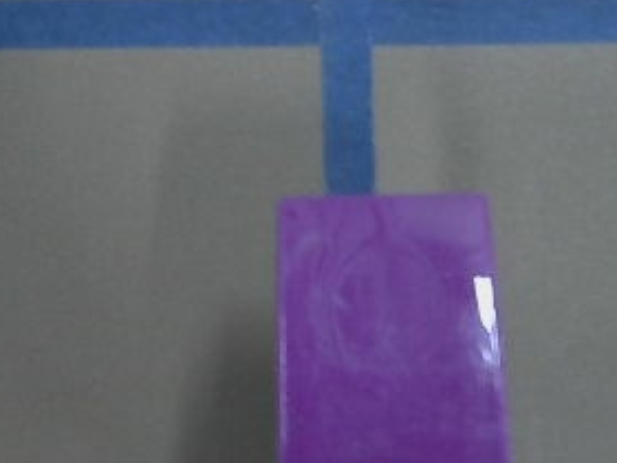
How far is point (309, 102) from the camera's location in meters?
0.199

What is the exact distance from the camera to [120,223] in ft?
0.645

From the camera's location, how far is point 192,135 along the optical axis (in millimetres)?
198

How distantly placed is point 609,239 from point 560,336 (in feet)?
0.069

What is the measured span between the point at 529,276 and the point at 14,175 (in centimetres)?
10.1

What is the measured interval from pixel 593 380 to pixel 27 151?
0.117 m

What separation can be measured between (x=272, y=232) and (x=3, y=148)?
0.177 feet

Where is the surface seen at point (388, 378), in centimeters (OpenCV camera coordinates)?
(1.1, 2.0, 14.3)

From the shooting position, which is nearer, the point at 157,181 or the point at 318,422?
the point at 318,422

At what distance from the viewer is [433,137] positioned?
0.199 metres

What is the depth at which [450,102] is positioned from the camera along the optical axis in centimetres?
20.0

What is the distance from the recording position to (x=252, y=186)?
0.198 metres

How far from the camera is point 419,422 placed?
142 mm

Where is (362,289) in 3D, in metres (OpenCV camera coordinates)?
(0.008, 0.008, 0.147)

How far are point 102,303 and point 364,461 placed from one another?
7.4 centimetres

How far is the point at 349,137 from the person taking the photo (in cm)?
19.9

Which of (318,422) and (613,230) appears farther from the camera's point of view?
(613,230)

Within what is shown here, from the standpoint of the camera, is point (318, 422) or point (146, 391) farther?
point (146, 391)

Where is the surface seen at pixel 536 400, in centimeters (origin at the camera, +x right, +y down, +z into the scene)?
(4.4, 3.2, 19.5)

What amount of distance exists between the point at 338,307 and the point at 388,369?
0.011 meters

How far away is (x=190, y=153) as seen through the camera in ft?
0.650
